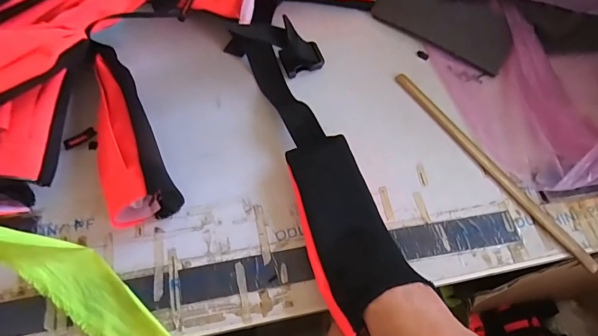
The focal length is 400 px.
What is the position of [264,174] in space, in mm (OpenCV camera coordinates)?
(-42, 9, 500)

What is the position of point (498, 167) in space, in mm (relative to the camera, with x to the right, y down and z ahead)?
(255, -1, 500)

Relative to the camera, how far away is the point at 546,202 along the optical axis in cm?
47.6

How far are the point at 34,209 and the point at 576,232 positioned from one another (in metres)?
0.634

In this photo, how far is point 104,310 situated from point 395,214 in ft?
1.115

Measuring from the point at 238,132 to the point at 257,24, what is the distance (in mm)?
147

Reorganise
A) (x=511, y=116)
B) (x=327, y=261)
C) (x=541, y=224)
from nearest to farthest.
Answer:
1. (x=327, y=261)
2. (x=541, y=224)
3. (x=511, y=116)

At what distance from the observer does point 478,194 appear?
0.489 m

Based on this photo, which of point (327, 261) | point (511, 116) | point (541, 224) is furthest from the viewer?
point (511, 116)

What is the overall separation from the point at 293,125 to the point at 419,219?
0.191 m

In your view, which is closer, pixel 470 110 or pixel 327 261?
pixel 327 261

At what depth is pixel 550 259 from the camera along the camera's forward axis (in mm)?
449

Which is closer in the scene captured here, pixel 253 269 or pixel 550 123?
pixel 253 269

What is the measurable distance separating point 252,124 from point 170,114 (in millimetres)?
106

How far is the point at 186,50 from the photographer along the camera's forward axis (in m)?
0.592

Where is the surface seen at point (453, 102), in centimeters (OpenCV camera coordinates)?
(21.3, -8.9, 54.8)

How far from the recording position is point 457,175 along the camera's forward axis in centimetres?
50.1

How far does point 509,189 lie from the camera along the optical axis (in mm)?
485

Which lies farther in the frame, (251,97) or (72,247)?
(251,97)

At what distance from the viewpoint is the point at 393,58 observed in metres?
0.585

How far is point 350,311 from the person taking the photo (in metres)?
0.372

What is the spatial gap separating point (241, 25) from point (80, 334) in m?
0.408

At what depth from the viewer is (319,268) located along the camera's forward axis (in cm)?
41.6
